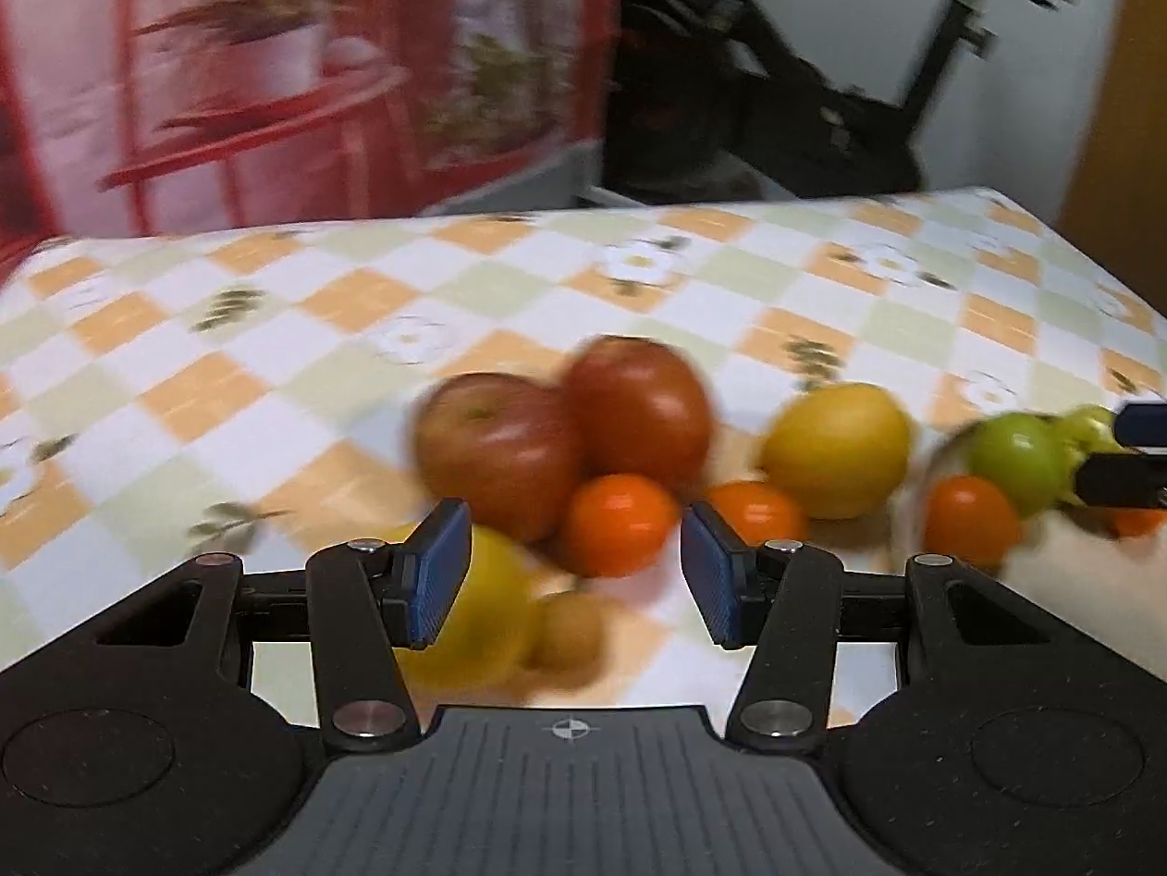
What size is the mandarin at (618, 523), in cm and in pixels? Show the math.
True span ≈ 4.1 cm
Opposite edges: (590, 579), (642, 477)
Apparent span = √((642 - 590)² + (579 - 477)²) = 114 px
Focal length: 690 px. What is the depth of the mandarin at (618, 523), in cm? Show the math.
Depth = focal length × true span / apparent span = 690 × 4.1 / 114 = 24.8 cm
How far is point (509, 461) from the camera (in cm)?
23.0
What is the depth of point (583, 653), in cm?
21.0
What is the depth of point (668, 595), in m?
0.246
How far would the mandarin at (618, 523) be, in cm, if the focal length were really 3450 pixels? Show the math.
Depth = focal length × true span / apparent span = 3450 × 4.1 / 114 = 124.1 cm
